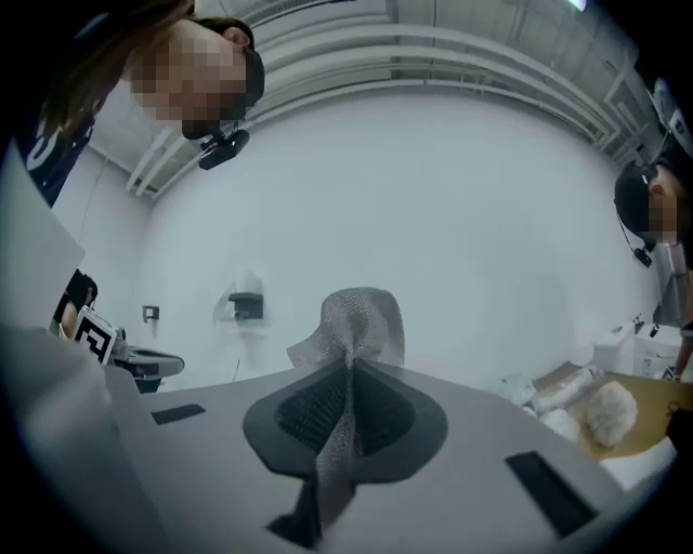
Looking at the cloth at x=358, y=316 and pixel x=240, y=260, the camera sits closer to the cloth at x=358, y=316.
Looking at pixel x=219, y=242 and pixel x=458, y=311, the camera sits closer to pixel x=458, y=311.
Looking at pixel x=286, y=184 and pixel x=481, y=269, the camera sits closer to pixel x=481, y=269.
Looking at pixel x=480, y=363 and pixel x=470, y=150, the camera sits closer to pixel x=480, y=363.
distance from the cloth at x=358, y=316 to pixel x=458, y=311 is roughly 0.52 meters
